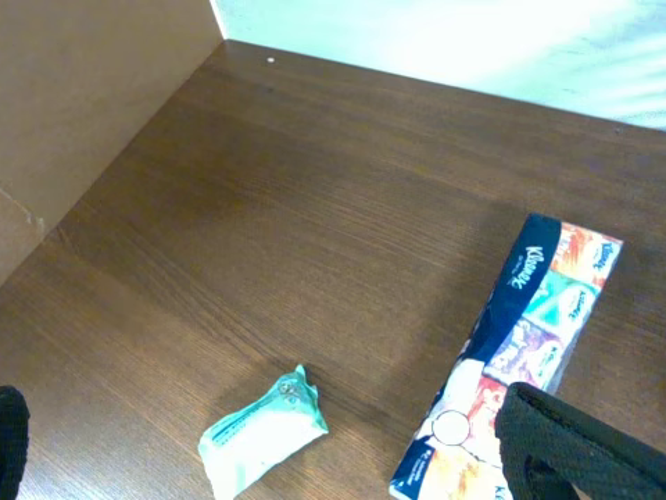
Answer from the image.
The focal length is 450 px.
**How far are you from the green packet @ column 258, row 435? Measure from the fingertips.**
About 30.1cm from the green packet @ column 258, row 435.

